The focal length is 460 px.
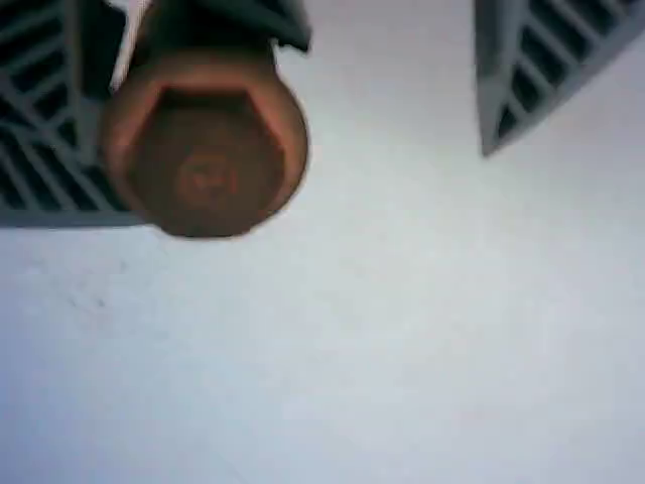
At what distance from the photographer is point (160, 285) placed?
0.179 m

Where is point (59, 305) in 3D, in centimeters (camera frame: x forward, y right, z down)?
(16.4, -9.0, 2.5)

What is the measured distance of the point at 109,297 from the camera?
0.560ft

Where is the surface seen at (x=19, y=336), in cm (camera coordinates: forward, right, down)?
(15.6, -9.9, 3.4)

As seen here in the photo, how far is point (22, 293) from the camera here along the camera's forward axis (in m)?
0.161

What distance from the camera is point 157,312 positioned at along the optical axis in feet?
0.574

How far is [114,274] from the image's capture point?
0.571ft

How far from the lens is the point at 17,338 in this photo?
15.6 cm

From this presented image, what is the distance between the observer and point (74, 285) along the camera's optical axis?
6.61 inches

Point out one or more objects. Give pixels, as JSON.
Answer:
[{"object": "bolt", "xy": [205, 151]}]

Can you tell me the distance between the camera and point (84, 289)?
0.553 ft
